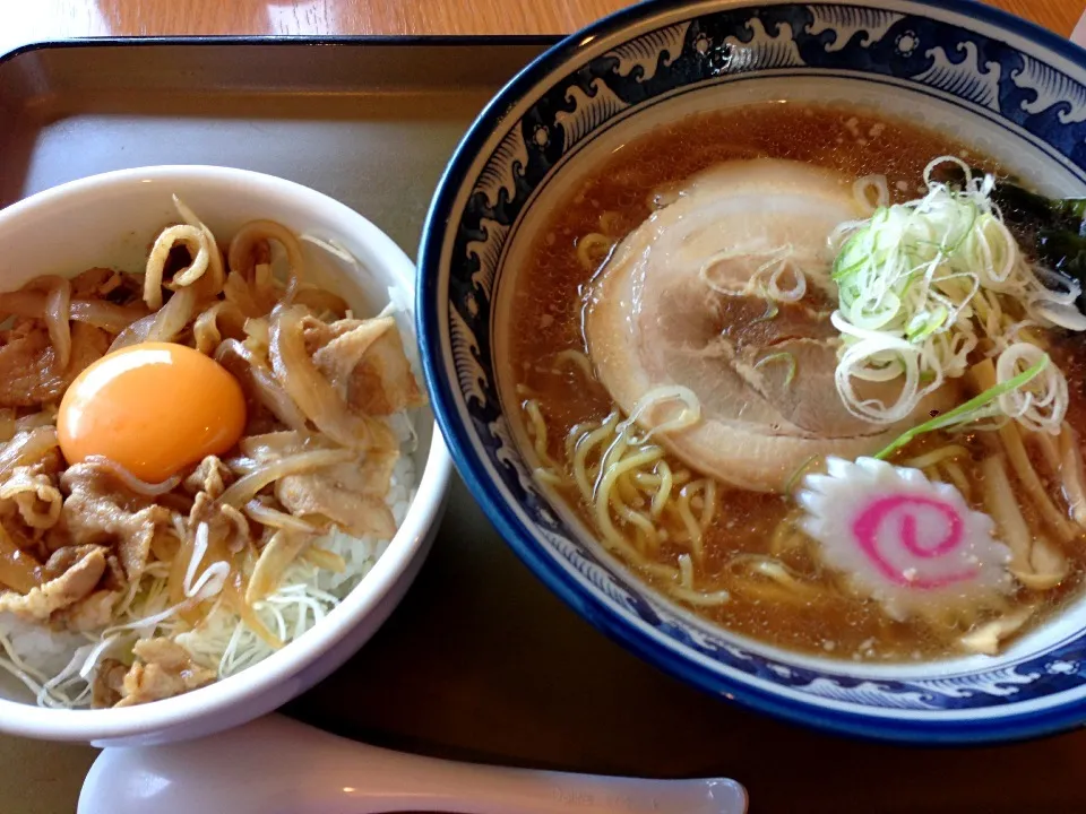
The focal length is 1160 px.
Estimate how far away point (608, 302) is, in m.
0.288
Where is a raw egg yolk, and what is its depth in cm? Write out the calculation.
Position in the image: (152, 410)
Opposite edges: (57, 420), (244, 401)
Apparent size = sqrt((244 - 57)**2 + (420 - 401)**2) = 188 px
True size ~ 4.4 cm
Distance from the camera = focal length * true size / apparent size = 1160 * 4.4 / 188 = 27.1 cm
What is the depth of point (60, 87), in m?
0.359
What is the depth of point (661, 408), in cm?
27.4
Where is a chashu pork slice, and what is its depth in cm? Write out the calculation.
Position in the image: (733, 325)
Opposite edges: (699, 175), (781, 487)
Apparent size = sqrt((781 - 699)**2 + (487 - 175)**2) = 323 px
True size ~ 8.0 cm
Distance from the camera = focal length * true size / apparent size = 1160 * 8.0 / 323 = 28.7 cm
